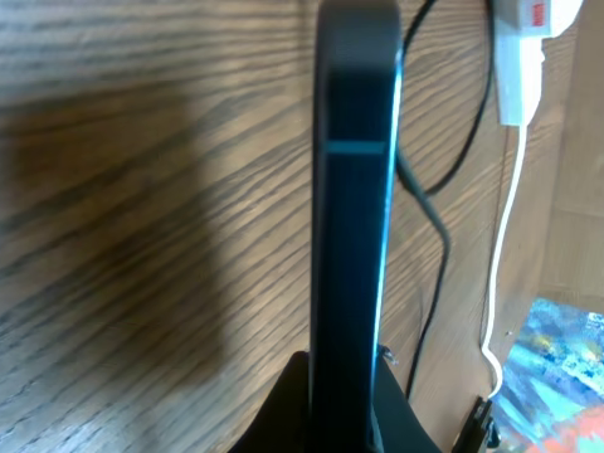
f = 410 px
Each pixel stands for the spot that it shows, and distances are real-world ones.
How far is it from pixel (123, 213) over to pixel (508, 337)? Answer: 73.1 cm.
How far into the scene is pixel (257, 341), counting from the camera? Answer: 18.5 cm.
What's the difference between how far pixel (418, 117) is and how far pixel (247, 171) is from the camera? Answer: 10.2 cm.
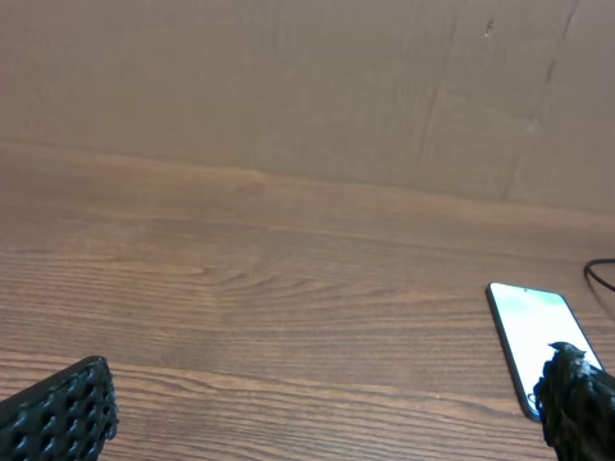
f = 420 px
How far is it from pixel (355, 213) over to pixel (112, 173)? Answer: 33.0 cm.
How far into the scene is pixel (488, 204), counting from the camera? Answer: 60.9 cm.
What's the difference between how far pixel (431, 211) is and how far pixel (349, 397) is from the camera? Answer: 27.3 cm.
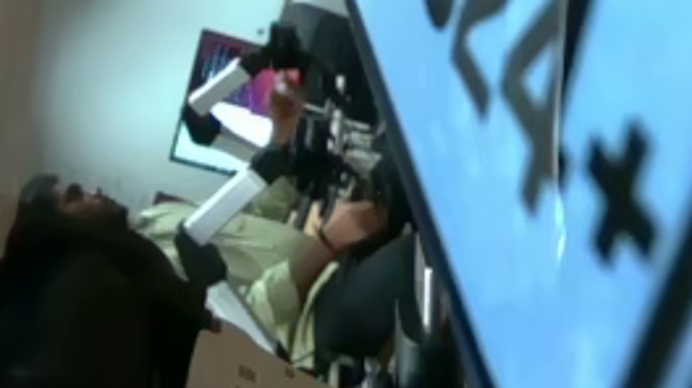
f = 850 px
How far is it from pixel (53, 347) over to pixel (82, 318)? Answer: 1.4 cm.
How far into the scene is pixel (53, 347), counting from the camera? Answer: 31.9 cm.
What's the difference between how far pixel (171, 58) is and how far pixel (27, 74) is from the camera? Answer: 385.2 cm.
